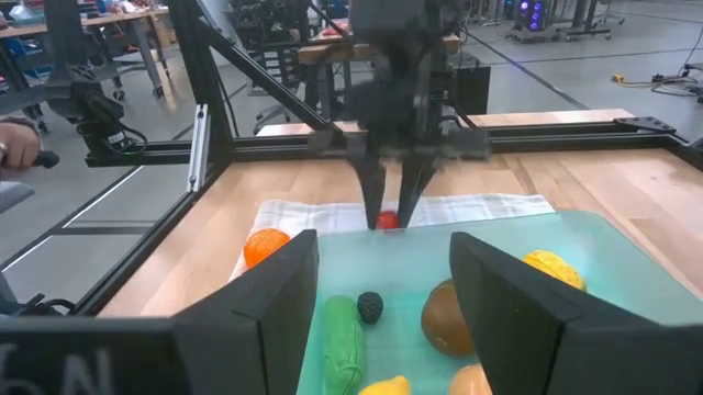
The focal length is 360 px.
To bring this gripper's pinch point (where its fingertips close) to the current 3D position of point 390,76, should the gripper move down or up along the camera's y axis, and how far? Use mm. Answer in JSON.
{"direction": "up", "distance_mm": 125}

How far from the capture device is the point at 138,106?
3882 millimetres

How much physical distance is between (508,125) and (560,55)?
14.884 ft

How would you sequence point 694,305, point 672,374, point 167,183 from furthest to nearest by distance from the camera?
point 167,183 → point 694,305 → point 672,374

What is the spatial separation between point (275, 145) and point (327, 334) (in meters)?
0.44

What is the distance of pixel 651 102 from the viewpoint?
291.1 centimetres

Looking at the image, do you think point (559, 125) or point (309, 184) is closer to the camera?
point (309, 184)

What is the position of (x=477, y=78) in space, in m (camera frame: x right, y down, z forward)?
(0.816, -0.750, 2.279)

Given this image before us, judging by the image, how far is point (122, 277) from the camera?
396 millimetres

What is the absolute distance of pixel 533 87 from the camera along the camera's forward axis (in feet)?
11.57

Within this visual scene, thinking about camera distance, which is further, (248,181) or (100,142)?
(100,142)

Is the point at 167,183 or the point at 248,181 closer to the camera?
the point at 248,181

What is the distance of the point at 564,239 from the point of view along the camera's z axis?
0.31 metres

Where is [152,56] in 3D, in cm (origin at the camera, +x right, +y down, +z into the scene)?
(-250.9, -175.9, 447.5)

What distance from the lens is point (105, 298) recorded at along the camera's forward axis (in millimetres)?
370

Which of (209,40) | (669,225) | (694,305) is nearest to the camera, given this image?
(694,305)

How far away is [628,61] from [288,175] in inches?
193.31

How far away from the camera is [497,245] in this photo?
32.1cm

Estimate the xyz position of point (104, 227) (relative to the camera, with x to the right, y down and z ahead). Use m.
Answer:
(-1.461, 0.194, 2.103)

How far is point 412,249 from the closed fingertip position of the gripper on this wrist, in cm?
22.3

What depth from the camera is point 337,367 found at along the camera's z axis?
248 millimetres

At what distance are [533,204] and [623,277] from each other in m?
0.19

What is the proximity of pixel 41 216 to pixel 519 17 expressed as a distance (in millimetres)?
5848

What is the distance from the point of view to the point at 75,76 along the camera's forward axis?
60.7cm

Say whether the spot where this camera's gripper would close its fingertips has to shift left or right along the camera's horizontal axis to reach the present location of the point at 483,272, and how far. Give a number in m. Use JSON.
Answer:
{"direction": "right", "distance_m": 0.021}

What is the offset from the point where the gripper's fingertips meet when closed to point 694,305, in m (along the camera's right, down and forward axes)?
(0.206, 0.051, 0.113)

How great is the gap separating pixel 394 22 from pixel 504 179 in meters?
0.31
